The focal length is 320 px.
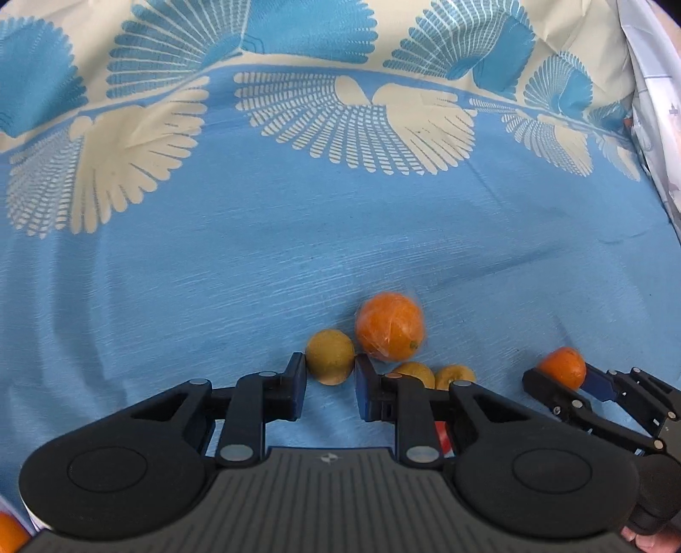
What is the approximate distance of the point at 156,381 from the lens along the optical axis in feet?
0.470

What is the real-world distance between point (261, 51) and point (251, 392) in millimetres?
279

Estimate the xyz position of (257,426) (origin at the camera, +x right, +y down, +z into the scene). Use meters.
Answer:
(-0.018, 0.035, 0.070)

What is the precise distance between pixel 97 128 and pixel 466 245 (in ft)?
1.076

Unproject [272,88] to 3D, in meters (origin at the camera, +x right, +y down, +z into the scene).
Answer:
(-0.053, -0.174, 0.240)

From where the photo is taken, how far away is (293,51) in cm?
22.8

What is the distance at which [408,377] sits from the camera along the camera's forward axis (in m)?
0.100

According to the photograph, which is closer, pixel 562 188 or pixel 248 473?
pixel 248 473

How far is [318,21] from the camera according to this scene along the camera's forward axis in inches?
8.57

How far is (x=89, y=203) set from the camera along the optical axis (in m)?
0.177

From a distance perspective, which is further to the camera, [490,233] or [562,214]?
[562,214]

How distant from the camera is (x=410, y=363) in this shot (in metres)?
0.154

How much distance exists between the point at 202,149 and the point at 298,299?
148 mm

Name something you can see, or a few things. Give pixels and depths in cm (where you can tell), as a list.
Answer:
- yellow-brown fruit [330,356]: 13.9 cm
- film-wrapped orange [390,326]

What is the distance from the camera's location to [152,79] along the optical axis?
21.6 cm

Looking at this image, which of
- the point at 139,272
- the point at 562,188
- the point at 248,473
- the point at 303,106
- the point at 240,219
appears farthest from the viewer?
the point at 562,188

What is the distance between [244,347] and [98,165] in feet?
0.635

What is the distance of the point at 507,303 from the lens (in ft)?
0.647
